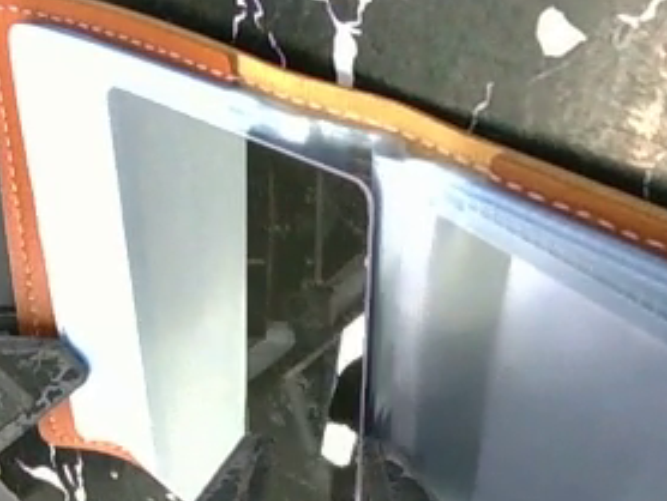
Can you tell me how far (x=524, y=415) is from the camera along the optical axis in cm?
11.6

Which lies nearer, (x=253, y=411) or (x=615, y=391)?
(x=615, y=391)

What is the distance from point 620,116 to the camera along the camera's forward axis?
108 millimetres

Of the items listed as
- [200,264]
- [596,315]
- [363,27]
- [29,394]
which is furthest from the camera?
[29,394]

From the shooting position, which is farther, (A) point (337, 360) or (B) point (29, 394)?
(B) point (29, 394)

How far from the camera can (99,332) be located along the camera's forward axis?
0.187m

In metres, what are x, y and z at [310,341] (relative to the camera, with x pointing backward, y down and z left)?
(-0.141, 0.014, 0.003)

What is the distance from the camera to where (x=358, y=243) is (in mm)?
127

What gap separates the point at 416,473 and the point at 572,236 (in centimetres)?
4.8

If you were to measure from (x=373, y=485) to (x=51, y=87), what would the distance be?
0.087 metres

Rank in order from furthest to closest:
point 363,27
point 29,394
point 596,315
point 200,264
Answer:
point 29,394
point 200,264
point 363,27
point 596,315

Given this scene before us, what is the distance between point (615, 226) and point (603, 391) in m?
0.019

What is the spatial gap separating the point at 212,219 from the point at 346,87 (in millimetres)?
31

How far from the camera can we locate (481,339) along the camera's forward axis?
0.384 feet

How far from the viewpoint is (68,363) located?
0.195m

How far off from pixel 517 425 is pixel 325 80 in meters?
0.054

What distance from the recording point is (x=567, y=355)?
10.9cm

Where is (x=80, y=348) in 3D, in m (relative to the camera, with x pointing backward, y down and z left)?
(-0.196, 0.021, 0.053)

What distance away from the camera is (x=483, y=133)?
0.395 ft

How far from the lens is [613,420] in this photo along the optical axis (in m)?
0.107

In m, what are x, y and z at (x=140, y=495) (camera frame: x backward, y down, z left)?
(-0.221, 0.059, 0.046)

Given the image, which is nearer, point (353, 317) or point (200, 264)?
point (353, 317)
